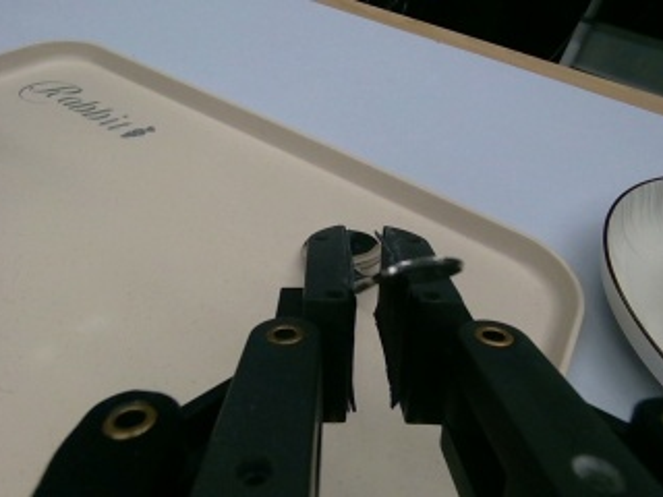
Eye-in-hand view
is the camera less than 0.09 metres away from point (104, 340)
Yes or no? No
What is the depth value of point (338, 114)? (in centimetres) 31.8 centimetres
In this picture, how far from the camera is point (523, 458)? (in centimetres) 5.1 centimetres
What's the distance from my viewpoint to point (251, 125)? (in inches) 11.1 inches
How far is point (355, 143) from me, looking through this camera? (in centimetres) 29.4 centimetres
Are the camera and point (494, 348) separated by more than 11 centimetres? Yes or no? No
